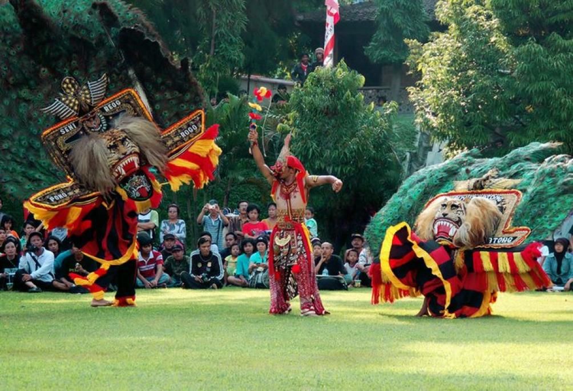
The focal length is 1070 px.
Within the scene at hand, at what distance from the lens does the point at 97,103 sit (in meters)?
11.7

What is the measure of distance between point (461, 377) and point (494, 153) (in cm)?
1511

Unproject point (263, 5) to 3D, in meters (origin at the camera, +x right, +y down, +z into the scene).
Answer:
(-0.56, -4.74, 26.78)

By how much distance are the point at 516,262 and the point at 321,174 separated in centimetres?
1087

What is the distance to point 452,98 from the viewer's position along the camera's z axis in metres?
20.5

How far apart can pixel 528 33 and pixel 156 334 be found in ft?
45.7

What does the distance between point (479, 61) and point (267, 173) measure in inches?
425

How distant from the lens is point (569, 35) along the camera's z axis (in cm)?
2039

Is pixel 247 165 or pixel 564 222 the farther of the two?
pixel 247 165

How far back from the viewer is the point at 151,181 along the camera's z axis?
11695mm

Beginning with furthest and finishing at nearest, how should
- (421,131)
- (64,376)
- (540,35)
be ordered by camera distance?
(421,131) → (540,35) → (64,376)

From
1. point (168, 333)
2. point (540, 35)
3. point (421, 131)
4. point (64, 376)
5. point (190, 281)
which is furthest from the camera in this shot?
point (421, 131)

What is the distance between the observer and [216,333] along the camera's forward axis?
883 centimetres

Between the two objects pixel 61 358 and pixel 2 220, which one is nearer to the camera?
pixel 61 358

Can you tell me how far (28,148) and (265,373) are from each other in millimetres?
7021

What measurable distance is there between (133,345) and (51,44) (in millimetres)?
5680

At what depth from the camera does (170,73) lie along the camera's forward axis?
504 inches

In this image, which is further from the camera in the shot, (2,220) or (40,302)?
(2,220)

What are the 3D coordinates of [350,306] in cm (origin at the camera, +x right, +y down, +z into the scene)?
(73, 128, 1232)

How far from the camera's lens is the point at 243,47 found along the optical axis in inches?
985

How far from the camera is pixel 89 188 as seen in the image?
11289 millimetres

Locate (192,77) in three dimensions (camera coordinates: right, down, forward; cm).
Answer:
(-113, -142, 1293)

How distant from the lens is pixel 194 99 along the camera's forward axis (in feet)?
42.3
